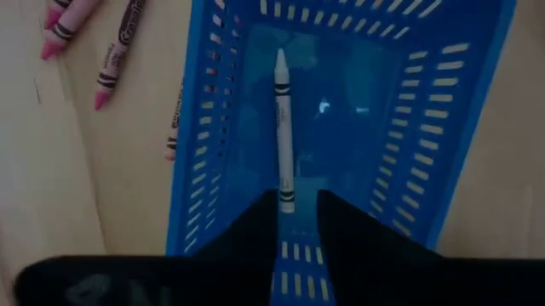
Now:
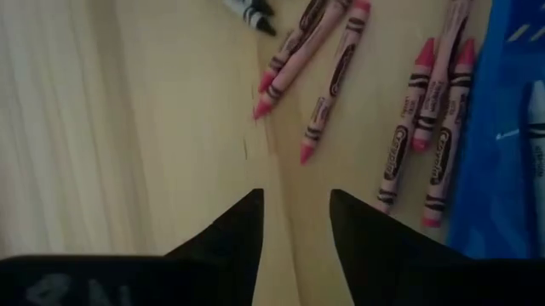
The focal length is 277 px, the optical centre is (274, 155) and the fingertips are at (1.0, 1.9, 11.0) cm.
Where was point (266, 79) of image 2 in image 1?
[53, 15]
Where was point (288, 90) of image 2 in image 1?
[81, 32]
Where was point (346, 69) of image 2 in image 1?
[138, 18]
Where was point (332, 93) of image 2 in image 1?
[122, 41]
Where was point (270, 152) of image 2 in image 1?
[66, 98]
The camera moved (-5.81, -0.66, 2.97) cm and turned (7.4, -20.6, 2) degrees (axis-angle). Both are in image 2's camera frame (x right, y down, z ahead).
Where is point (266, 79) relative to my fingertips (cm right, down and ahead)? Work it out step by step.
Match in image 1: (53, 15)
Lens distortion: small
With the camera's turn undone = (53, 15) rotated by (-7.4, 20.6, -2) degrees = (187, 82)
Shift in x = 187 - 266 = -79 px
Pixels from centre = 187 - 274 = -87 px
Depth = (focal length × move right - pixels from centre × move ahead) / shift = (277 × (-5.81) - (-87) × 2.97) / (-79) = (-1609.37 - (-258.39)) / (-79) = -1350.98 / (-79) = 17.1 cm
Right of the camera = (x - centre x) × depth / focal length = (266 - 274) × 17.1 / 277 = -0.5 cm
Down from the camera = (y - centre y) × depth / focal length = (79 - 155) × 17.1 / 277 = -4.7 cm
Offset = (right, down, depth) - fingertips = (-0.5, -4.7, 17.1) - (1.0, 1.9, 11.0) = (-1.5, -6.6, 6.1) cm
Between the fingers? no
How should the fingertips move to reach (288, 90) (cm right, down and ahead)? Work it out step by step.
Match in image 1: (81, 32)
Lens distortion: small
With the camera's turn undone = (81, 32) rotated by (-7.4, 20.6, -2) degrees = (206, 92)
Shift in x = 206 - 288 = -82 px
Pixels from centre = 206 - 274 = -68 px
Depth = (focal length × move right - pixels from centre × move ahead) / shift = (277 × (-5.81) - (-68) × 2.97) / (-82) = (-1609.37 - (-201.96)) / (-82) = -1407.41 / (-82) = 17.2 cm
Right of the camera = (x - centre x) × depth / focal length = (288 - 274) × 17.2 / 277 = 0.9 cm
Down from the camera = (y - centre y) × depth / focal length = (90 - 155) × 17.2 / 277 = -4.0 cm
Offset = (right, down, depth) - fingertips = (0.9, -4.0, 17.2) - (1.0, 1.9, 11.0) = (-0.1, -5.9, 6.2) cm
Between the fingers? no
